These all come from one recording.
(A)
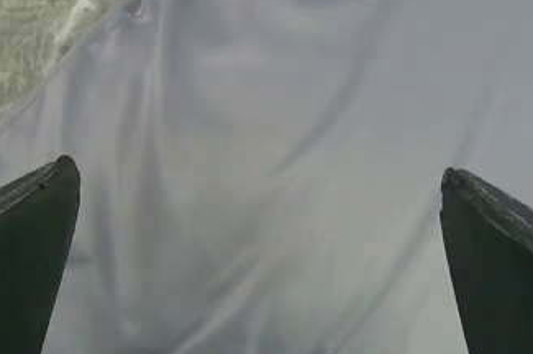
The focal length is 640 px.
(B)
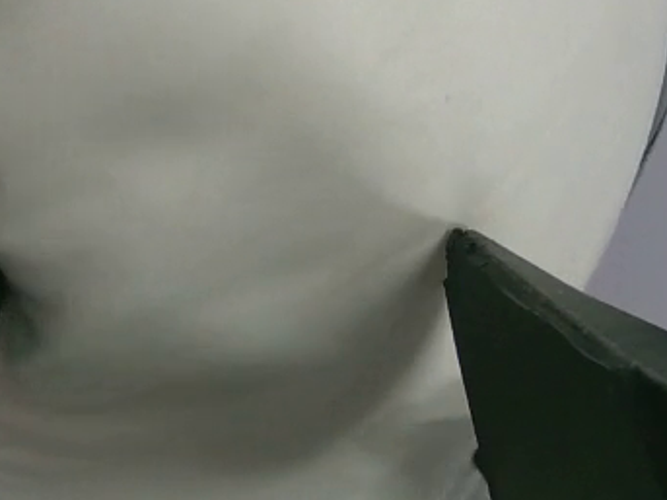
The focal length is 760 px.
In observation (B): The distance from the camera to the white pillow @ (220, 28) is 0.111 meters.
